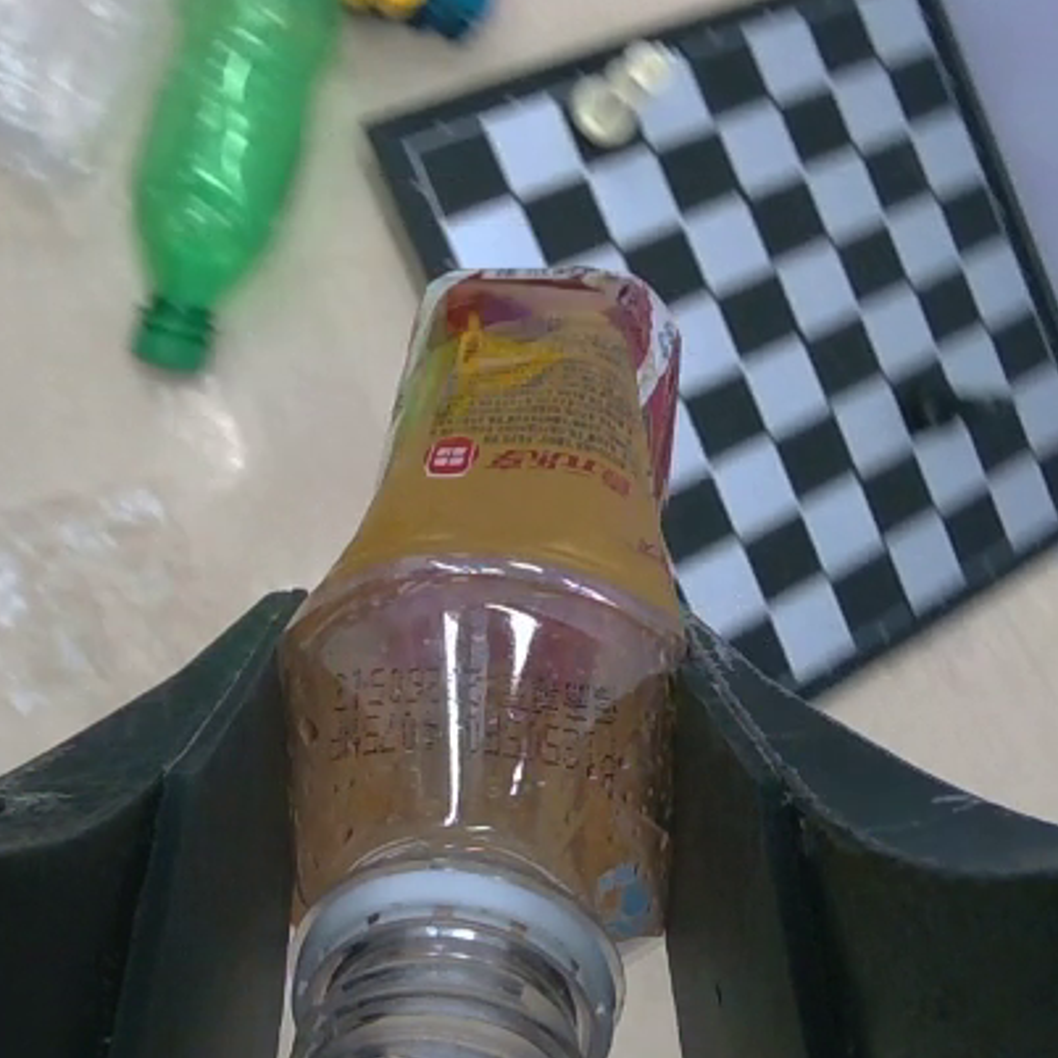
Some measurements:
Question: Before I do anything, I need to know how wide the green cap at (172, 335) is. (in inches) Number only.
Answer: 1.0

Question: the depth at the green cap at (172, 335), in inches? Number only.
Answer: 15.3

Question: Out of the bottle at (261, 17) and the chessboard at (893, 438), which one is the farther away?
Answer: chessboard

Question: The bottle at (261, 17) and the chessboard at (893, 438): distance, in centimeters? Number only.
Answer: 33.8

